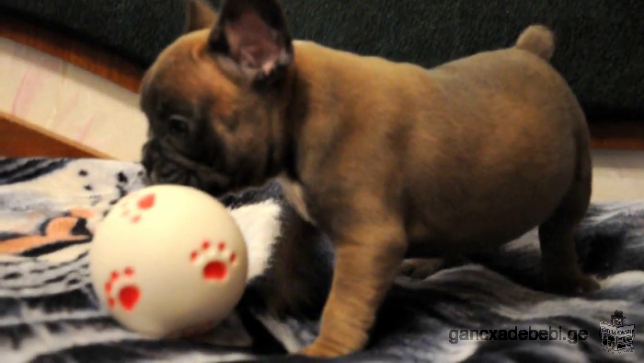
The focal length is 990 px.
The white ball toy — how wide is it in reality? Answer in a sentence.
The white ball toy is roughly 7.5 cm across.
I'd like the distance from the camera to the white ball toy. Answer in a sentence.
The white ball toy lies at roughly 46.1 cm from the camera.
